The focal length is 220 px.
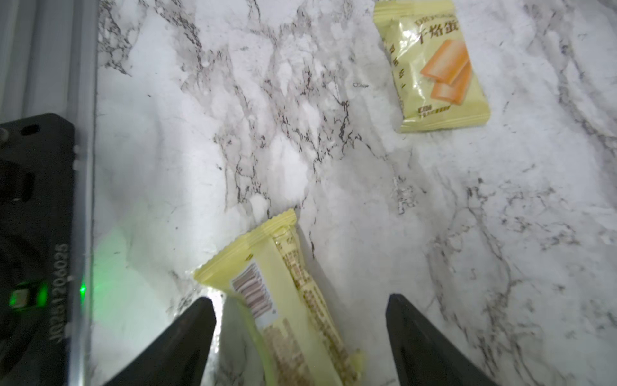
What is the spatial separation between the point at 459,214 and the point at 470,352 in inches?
2.58

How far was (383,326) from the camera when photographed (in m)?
0.111

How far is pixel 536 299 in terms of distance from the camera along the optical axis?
11.5 centimetres

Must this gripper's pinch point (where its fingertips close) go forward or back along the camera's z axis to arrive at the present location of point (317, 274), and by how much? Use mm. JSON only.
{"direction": "forward", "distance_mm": 22}

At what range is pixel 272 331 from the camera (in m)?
0.090

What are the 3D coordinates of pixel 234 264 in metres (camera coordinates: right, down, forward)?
(-0.030, 0.033, 0.100)

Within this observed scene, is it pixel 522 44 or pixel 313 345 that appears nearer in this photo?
pixel 313 345

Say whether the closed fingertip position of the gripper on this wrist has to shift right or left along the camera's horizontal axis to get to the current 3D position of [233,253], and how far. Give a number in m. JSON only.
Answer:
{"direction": "left", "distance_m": 0.032}

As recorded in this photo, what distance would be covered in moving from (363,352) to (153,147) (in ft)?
0.533

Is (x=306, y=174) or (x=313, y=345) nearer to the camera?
(x=313, y=345)

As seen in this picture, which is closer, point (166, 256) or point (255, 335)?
point (255, 335)

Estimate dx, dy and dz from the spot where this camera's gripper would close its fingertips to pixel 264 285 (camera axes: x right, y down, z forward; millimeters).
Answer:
(-16, -10, 0)

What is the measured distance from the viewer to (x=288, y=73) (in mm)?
155

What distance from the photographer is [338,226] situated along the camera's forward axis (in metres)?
0.125

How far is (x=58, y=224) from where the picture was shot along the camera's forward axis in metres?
0.115

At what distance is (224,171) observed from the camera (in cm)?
13.3

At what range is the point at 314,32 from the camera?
163mm

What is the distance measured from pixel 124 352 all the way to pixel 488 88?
266 millimetres

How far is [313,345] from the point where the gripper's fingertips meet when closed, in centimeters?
1.3

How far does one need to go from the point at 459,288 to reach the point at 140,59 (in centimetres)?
24.7

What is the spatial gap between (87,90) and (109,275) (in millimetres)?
119

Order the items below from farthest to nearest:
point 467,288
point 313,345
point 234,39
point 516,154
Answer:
point 234,39, point 516,154, point 467,288, point 313,345

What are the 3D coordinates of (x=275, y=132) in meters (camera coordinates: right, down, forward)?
(-0.016, -0.033, 0.141)

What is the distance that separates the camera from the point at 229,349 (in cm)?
10.7

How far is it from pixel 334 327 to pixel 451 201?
9.8 centimetres

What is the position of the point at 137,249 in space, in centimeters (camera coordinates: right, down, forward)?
(-9.1, 3.2, 12.0)

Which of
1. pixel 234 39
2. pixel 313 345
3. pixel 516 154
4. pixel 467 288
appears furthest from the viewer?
pixel 234 39
